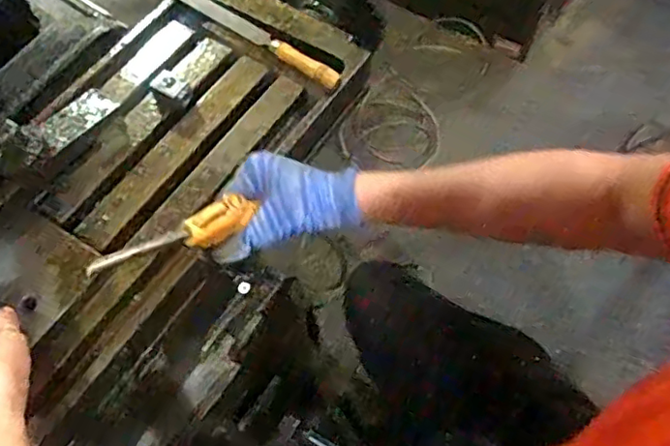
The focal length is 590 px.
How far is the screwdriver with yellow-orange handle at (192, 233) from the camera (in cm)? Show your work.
Edge pixels: (88, 275), (244, 198)
True size ≈ 11.8 cm
Apparent size = √((244 - 88)² + (275 - 198)²) = 174 px
Depth = focal length · true size / apparent size = 590 · 11.8 / 174 = 40.0 cm
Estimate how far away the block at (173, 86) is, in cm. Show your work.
Edge pixels: (154, 77), (190, 102)
True size ≈ 4.2 cm
Apparent size = √((190 - 154)² + (102 - 77)²) = 44 px
Depth = focal length · true size / apparent size = 590 · 4.2 / 44 = 56.3 cm
